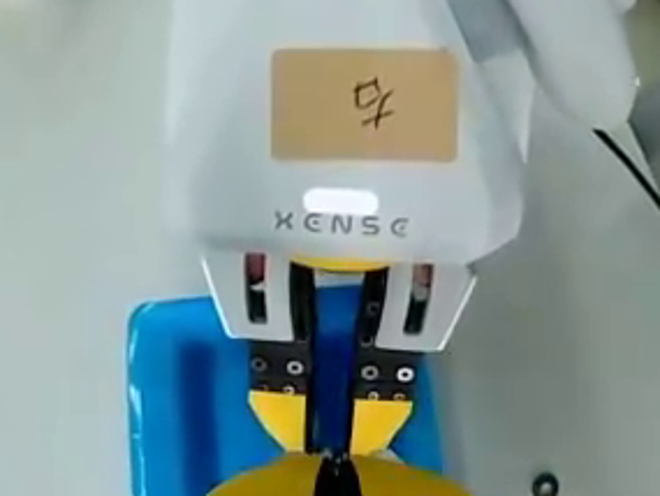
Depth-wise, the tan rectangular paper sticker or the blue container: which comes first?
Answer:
tan rectangular paper sticker
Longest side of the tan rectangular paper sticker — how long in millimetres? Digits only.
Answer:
25
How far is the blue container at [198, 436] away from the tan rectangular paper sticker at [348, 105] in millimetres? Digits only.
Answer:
202
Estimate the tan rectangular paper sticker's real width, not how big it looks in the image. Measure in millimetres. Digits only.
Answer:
15
